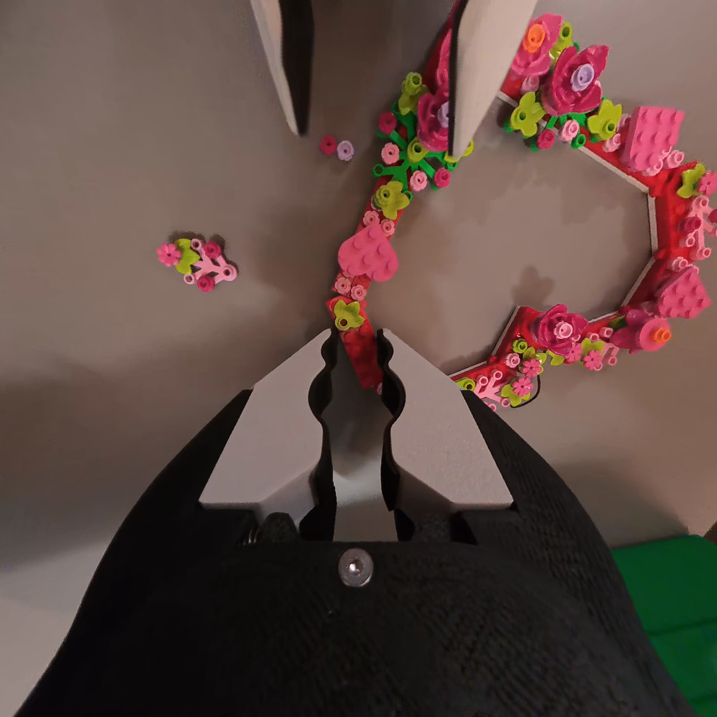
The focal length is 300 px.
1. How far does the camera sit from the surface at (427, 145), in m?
Seen from the camera, the surface at (427, 145) lies at a depth of 0.120 m.
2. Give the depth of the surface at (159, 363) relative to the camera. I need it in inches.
The distance between the lens and the surface at (159, 363) is 6.1 in.
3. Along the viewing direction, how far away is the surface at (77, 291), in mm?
The camera sees the surface at (77, 291) at a depth of 144 mm.
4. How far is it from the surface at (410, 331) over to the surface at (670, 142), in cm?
The straight-line distance between the surface at (410, 331) and the surface at (670, 142) is 14.4 cm.
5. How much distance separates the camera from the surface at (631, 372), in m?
The surface at (631, 372) sits 0.178 m from the camera.
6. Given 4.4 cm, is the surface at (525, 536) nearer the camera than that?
No
